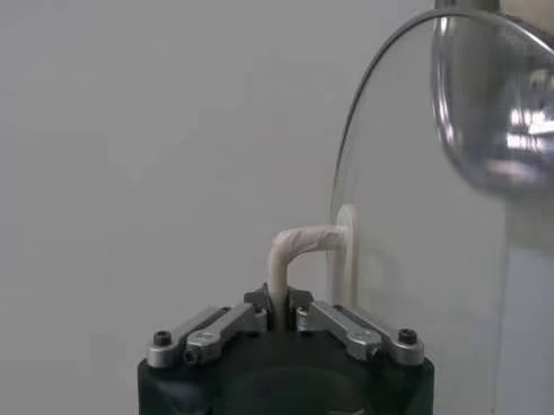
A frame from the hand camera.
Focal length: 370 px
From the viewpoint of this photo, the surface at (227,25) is 0.557 m away.
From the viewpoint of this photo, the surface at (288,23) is 0.555 m away.
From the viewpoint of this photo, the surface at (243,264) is 0.559 m away.
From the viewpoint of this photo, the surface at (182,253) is 0.564 m away.
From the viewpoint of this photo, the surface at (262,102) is 0.558 m away.
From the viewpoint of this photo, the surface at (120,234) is 0.570 m away.
